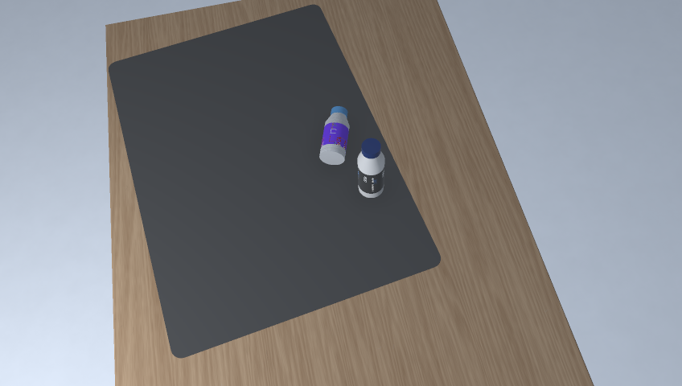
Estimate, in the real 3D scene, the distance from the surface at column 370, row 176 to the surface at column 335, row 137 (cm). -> Approximately 12 cm
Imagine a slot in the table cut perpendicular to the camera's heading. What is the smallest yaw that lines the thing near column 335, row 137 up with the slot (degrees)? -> Approximately 83 degrees
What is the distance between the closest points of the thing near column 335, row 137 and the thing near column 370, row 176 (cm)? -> Approximately 4 cm
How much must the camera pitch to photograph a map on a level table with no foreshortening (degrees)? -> Approximately 29 degrees
